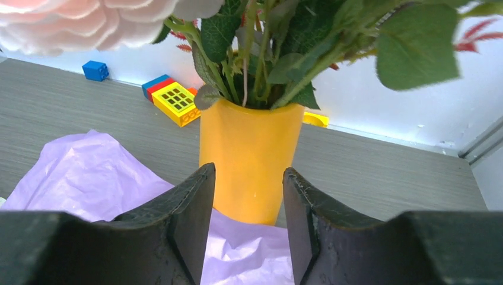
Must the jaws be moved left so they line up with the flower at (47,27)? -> Yes
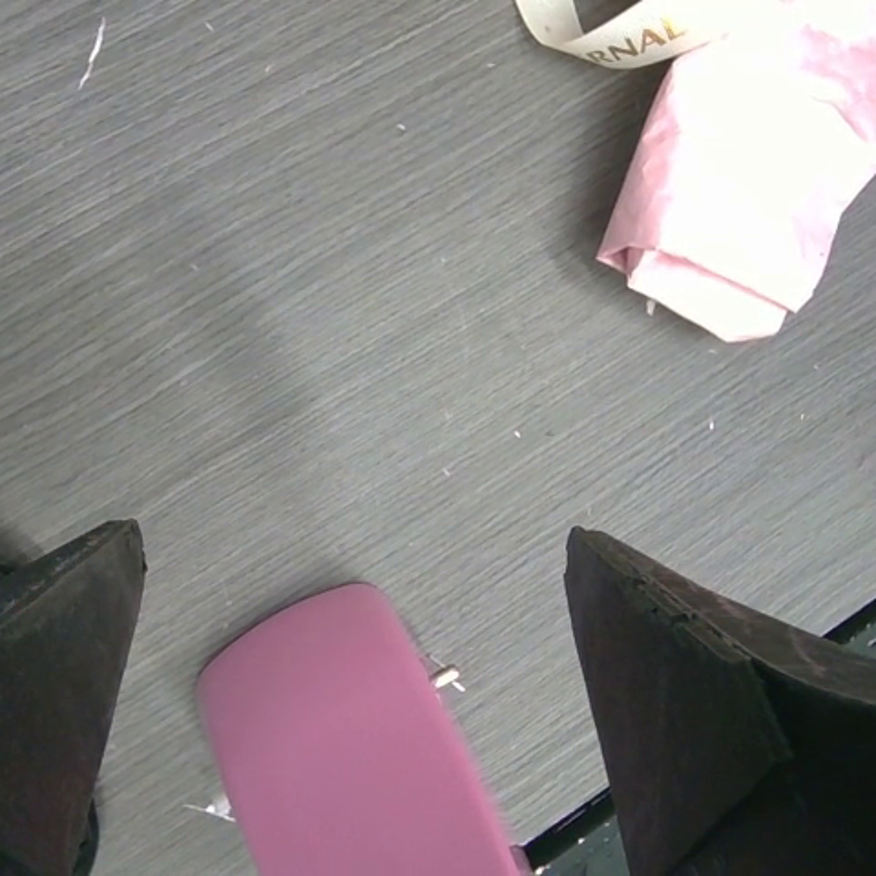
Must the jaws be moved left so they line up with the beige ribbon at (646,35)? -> No
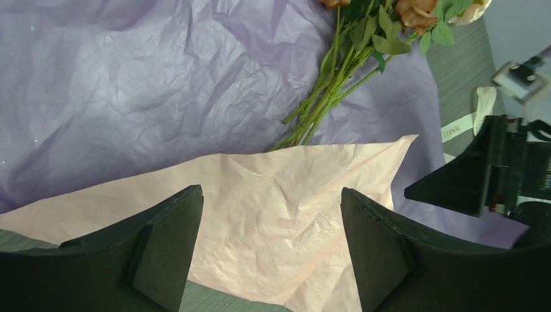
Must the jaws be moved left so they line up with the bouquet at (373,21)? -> No
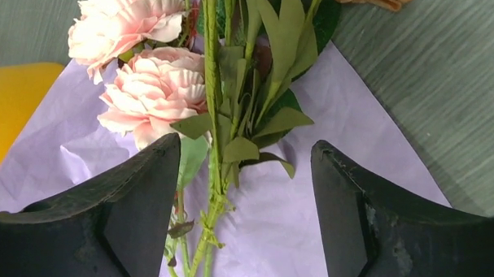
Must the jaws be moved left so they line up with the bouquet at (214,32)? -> Yes
